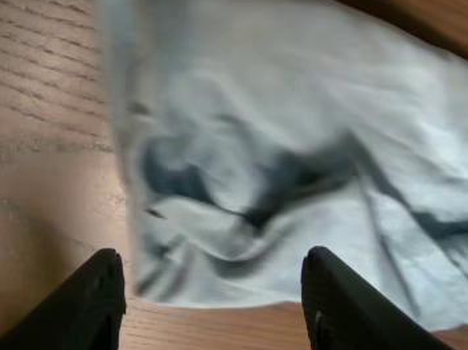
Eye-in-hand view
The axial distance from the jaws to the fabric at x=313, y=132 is 4.3 inches.
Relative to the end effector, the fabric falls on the right.
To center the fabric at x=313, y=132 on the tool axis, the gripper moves 1.9 inches right and 0.9 inches down.
